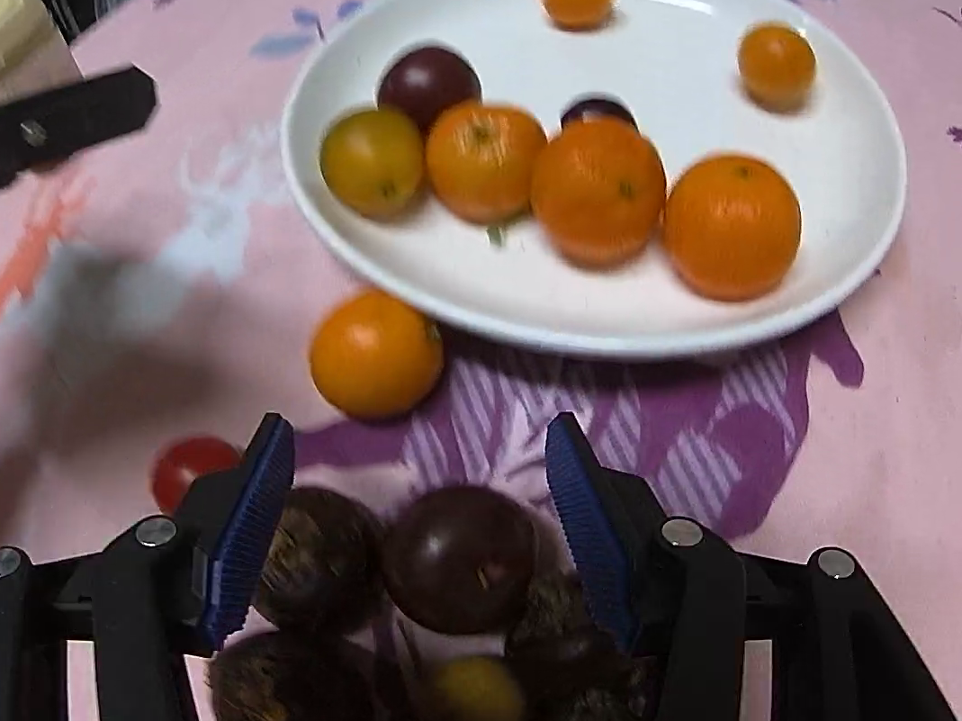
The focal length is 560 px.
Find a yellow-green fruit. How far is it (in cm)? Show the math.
Pixel: (372, 163)
Edge pixels: (372, 106), (372, 219)
Apparent size = 219 - 106 = 113 px
Physical size: about 3.9 cm
Depth = focal length * physical size / apparent size = 560 * 3.9 / 113 = 19.3 cm
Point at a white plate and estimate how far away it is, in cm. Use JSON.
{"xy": [842, 248], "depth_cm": 14.2}
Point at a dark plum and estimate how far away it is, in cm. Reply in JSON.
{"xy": [428, 82], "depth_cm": 19.7}
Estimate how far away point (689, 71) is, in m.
0.226
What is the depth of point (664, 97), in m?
0.221
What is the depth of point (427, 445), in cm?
16.0
